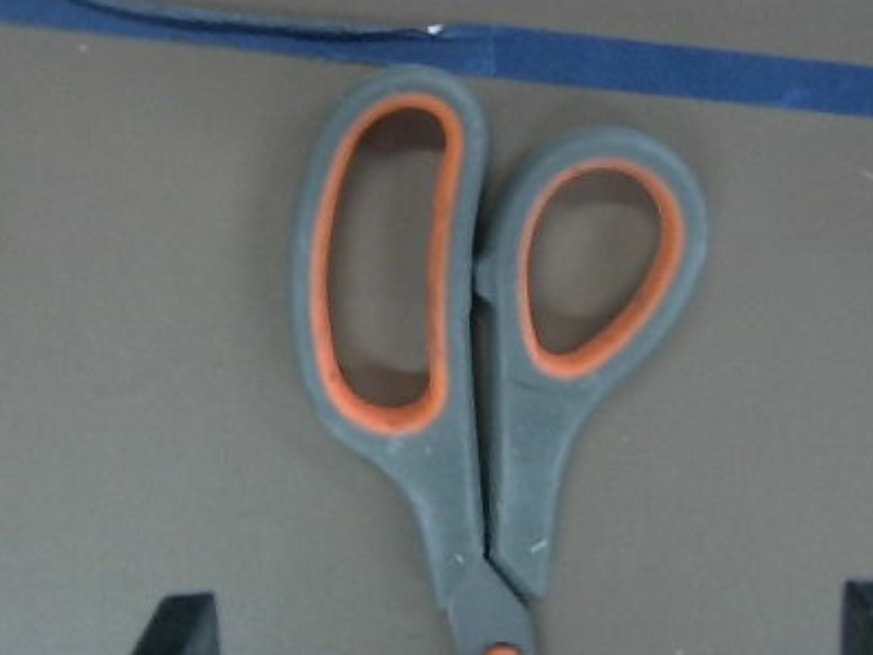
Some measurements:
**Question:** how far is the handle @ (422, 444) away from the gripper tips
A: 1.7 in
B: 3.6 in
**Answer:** A

